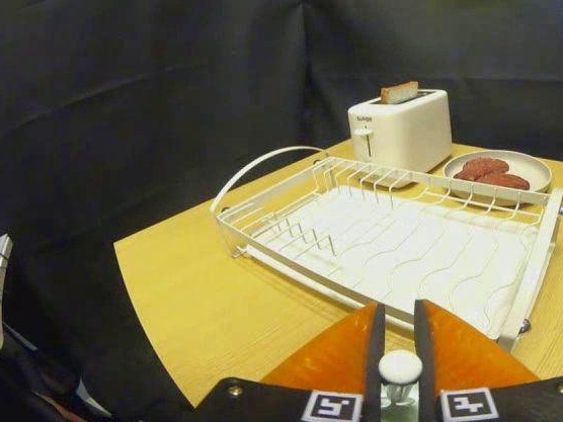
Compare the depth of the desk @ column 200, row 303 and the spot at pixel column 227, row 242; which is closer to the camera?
the desk @ column 200, row 303
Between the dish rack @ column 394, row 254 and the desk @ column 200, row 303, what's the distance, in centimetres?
25.9 centimetres
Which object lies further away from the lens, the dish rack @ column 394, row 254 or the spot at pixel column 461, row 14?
the spot at pixel column 461, row 14
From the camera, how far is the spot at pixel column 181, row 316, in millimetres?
392 millimetres
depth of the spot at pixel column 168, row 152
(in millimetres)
922 millimetres
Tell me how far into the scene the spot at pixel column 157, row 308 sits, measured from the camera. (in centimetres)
41.5 centimetres
